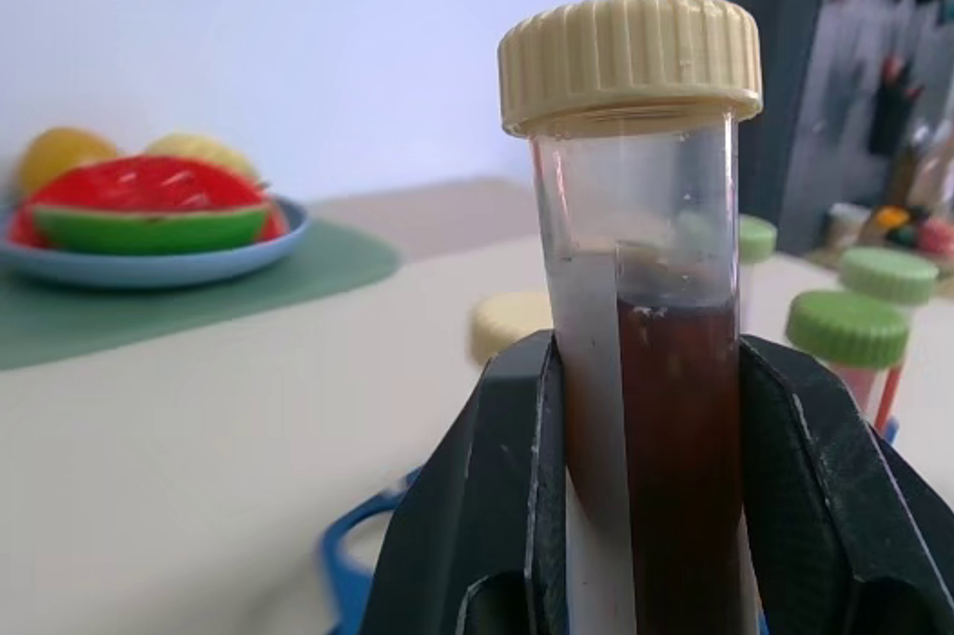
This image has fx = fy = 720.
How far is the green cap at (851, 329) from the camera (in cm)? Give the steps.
Real size ≈ 3.4 cm
Edge pixels: (790, 317), (906, 340)
Apparent size = √((906 − 790)² + (340 − 317)²) = 118 px
Distance = focal length × real size / apparent size = 720 × 3.4 / 118 = 20.7 cm
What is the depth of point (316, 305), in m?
0.468
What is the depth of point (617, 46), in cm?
7.8
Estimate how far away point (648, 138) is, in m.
0.083
